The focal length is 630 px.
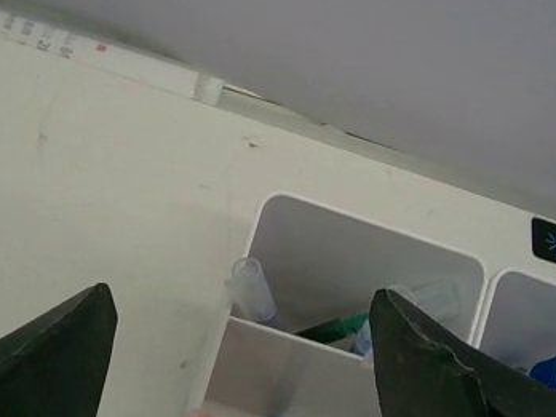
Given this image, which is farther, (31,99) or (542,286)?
(31,99)

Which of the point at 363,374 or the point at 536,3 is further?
the point at 536,3

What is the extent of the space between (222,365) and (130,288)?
0.337ft

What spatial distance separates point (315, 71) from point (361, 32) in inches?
1.87

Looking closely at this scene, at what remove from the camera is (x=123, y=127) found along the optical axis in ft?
1.32

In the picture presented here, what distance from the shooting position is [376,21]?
0.40 m

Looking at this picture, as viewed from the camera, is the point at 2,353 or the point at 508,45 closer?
the point at 2,353

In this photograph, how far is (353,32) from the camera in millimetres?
412

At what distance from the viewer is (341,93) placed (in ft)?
1.50

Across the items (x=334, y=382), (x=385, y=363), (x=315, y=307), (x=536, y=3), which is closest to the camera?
(x=385, y=363)

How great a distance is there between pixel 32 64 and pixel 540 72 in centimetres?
33.0

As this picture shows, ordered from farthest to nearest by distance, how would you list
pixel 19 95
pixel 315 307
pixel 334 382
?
pixel 19 95 > pixel 315 307 > pixel 334 382

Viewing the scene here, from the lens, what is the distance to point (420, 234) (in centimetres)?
42.1

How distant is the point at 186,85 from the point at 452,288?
0.857ft

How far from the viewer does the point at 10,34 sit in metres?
0.43

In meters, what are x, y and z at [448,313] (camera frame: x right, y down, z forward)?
(0.071, 0.044, 0.259)

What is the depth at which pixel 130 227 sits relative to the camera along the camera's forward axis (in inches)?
14.46

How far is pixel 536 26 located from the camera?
0.38m

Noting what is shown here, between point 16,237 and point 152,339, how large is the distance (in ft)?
0.32

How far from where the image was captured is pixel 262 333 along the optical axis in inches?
9.32

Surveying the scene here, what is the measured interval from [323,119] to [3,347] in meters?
0.39

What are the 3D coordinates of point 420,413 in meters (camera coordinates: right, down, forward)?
(0.025, 0.035, 0.107)

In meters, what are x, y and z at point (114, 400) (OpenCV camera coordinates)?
(-0.084, 0.099, 0.316)
